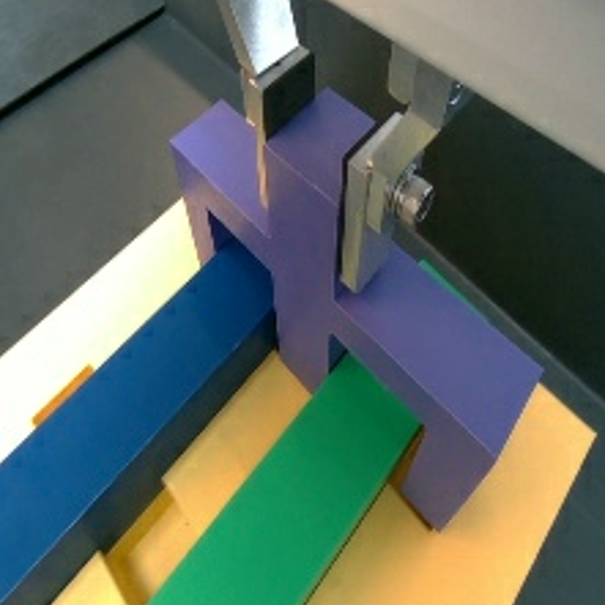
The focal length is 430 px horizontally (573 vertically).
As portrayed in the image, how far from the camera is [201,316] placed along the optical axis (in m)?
0.192

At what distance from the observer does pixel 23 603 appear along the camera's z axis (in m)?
0.155

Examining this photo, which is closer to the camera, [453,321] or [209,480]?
[453,321]

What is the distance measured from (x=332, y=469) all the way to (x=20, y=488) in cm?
12.0

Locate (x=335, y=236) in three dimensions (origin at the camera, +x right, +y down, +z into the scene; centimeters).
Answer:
(1.0, -1.5, 13.0)

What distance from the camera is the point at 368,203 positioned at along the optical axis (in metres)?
0.117

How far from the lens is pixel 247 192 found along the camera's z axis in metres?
0.173

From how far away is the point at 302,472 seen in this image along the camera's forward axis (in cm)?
16.2

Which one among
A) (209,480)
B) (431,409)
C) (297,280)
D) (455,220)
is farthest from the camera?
(455,220)

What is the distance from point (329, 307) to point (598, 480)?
0.195 meters

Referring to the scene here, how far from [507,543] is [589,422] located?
0.388 feet

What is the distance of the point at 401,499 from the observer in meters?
0.185

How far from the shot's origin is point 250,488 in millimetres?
159

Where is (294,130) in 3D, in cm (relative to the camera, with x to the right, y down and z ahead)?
(-0.3, -4.1, 13.7)

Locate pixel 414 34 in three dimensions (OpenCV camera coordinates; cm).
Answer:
(2.1, -3.7, 7.9)

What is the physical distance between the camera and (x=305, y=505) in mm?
157

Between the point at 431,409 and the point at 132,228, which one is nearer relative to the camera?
the point at 431,409

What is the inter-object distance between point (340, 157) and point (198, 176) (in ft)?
0.254

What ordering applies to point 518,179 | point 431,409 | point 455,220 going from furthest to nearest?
1. point 455,220
2. point 518,179
3. point 431,409

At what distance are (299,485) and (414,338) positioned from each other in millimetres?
60

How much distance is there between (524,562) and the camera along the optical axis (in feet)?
0.567

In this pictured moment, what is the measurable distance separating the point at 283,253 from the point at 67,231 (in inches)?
9.30
